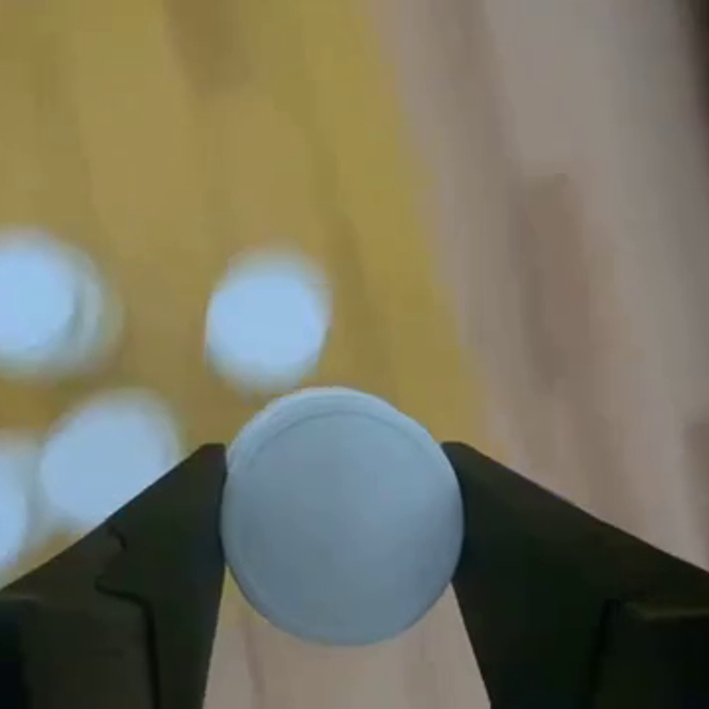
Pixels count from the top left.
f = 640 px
**Guess how far the round cap at <341, 501> is from the lens. Report lengths in centimeters. Tell me briefly.**
Close to 9.0 centimeters.

